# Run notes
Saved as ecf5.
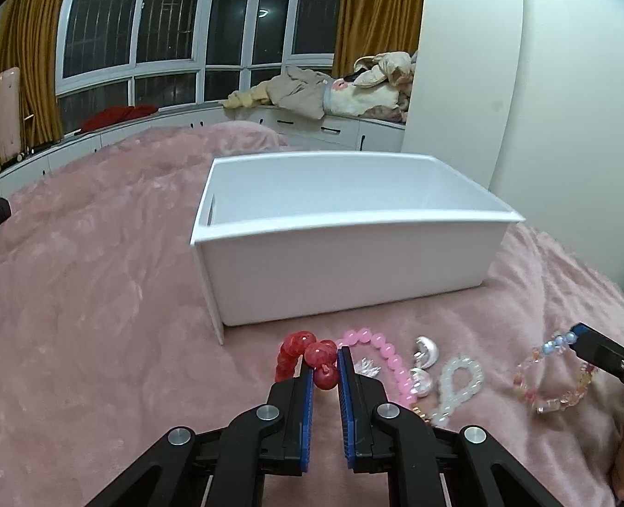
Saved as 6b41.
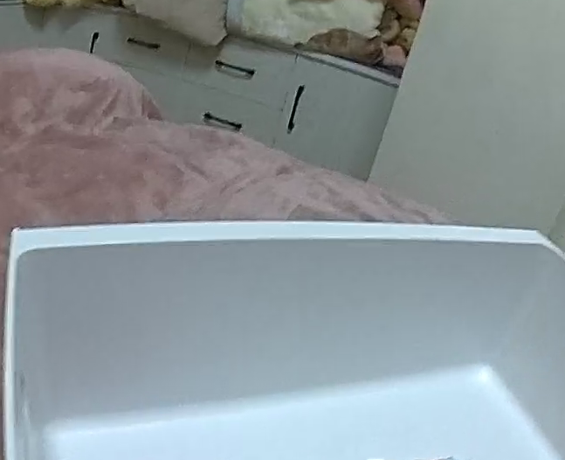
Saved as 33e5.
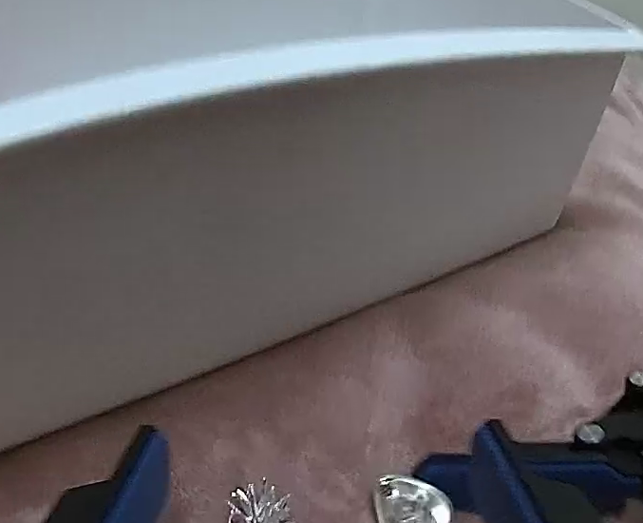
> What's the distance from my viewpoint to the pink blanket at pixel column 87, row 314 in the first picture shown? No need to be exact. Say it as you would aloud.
two hundred three millimetres
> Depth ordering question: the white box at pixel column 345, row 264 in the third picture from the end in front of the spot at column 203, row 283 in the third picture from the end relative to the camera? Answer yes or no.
no
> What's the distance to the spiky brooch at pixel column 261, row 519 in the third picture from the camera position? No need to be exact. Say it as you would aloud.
one hundred thirty-one millimetres
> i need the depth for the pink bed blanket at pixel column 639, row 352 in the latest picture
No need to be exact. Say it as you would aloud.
one hundred eighty-six millimetres
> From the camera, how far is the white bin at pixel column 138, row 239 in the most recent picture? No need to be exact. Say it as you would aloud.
one hundred eighteen millimetres
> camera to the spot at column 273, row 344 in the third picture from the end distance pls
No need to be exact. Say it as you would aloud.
two hundred eleven millimetres
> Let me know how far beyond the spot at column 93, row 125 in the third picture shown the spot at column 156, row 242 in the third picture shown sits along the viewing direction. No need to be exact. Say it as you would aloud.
thirty-three millimetres
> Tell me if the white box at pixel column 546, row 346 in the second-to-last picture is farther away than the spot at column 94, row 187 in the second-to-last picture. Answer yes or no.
no
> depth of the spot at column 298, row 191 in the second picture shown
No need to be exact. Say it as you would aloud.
five hundred one millimetres
